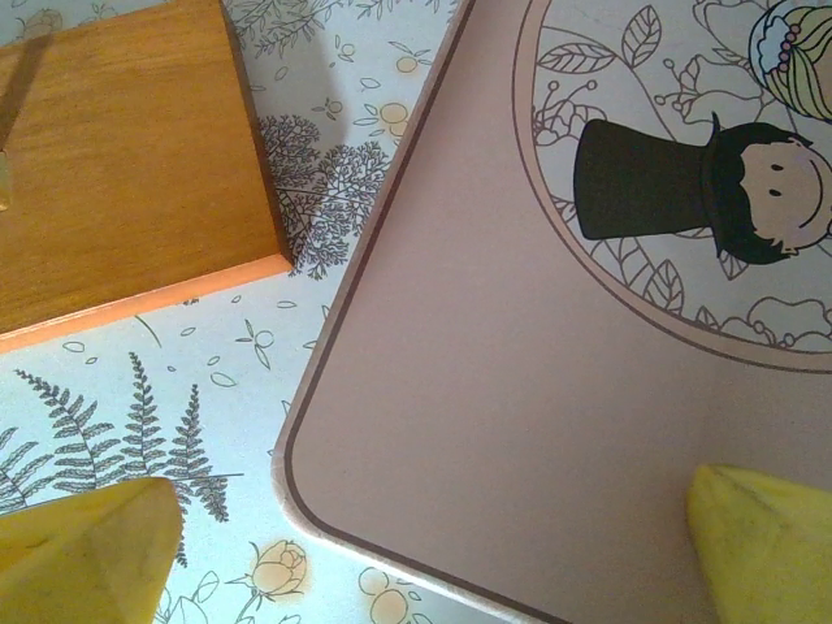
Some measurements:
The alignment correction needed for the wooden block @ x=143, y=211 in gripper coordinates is 10.4 centimetres to the left and 2.5 centimetres up.
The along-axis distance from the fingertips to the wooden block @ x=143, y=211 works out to 11.3 centimetres.
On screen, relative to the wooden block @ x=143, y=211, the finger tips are lower.
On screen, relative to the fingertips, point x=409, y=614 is lower.
